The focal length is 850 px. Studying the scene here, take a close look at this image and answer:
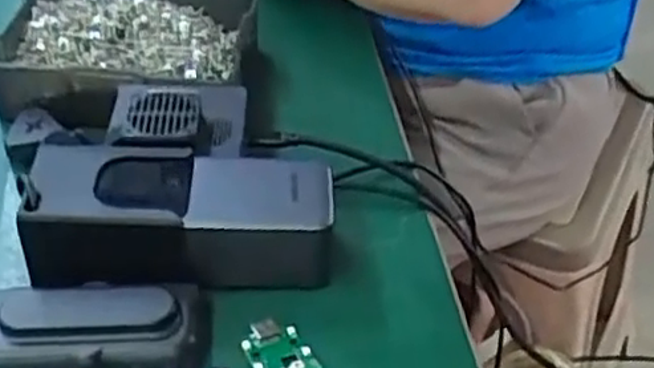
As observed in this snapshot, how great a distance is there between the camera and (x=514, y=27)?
2.343ft

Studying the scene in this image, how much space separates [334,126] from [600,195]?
36.3 centimetres

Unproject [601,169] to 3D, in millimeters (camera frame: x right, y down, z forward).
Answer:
(285, -15, 875)

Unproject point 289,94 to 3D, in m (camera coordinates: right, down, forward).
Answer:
(-0.026, -0.063, 0.607)

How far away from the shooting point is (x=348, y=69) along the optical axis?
65.0 centimetres

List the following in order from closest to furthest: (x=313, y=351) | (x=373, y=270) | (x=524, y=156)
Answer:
(x=313, y=351) → (x=373, y=270) → (x=524, y=156)

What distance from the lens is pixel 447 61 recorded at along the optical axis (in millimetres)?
742

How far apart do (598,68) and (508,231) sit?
17.1 cm

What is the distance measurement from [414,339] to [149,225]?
0.147 m

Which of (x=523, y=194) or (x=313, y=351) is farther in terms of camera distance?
(x=523, y=194)

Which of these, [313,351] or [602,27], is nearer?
[313,351]

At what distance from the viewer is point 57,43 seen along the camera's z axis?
578 millimetres

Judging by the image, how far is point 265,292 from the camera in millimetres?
459

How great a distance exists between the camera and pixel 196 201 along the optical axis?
1.430 ft

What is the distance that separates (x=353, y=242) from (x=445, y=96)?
0.940ft

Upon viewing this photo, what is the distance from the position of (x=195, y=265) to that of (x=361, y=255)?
0.099m

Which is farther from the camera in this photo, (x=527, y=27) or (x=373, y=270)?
(x=527, y=27)

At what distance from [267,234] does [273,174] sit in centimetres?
3.9

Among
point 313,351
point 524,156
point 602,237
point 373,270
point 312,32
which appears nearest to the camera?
point 313,351

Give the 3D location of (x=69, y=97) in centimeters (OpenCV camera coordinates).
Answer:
(-16.4, -5.5, 55.0)

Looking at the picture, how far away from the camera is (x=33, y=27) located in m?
0.591

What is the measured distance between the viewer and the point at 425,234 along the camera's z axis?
50.0cm

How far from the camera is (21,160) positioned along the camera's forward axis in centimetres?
53.1
